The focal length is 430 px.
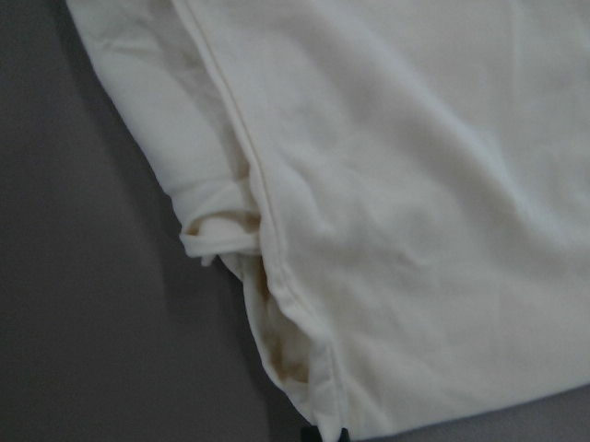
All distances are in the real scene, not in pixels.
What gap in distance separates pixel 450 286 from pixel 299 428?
3.20 inches

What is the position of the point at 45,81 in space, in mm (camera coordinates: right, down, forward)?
(-89, -51, 152)

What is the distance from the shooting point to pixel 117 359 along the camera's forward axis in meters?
0.158

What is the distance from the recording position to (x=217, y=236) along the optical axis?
14.4 centimetres

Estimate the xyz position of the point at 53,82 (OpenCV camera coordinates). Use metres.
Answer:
(-0.086, -0.050, 0.152)

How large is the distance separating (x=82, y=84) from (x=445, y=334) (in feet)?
0.545

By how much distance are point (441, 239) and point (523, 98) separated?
66 millimetres

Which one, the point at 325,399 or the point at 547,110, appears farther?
the point at 547,110

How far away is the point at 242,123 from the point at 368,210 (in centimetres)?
5.5

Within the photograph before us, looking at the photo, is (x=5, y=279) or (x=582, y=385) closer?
(x=5, y=279)

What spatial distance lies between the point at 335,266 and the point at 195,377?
67 millimetres

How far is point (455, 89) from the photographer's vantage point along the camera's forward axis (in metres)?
0.169

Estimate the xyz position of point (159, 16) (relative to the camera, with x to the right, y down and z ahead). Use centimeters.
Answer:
(-4.7, -7.1, 14.7)

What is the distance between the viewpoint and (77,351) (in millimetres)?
156

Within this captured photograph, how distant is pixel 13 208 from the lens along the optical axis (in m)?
0.152

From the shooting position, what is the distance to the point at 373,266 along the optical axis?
0.532 ft

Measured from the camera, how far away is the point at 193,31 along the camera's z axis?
14.6cm

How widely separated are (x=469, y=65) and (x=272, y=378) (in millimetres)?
142

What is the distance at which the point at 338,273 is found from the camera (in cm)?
15.9

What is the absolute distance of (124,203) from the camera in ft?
0.513

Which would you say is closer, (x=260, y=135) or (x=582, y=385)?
(x=260, y=135)
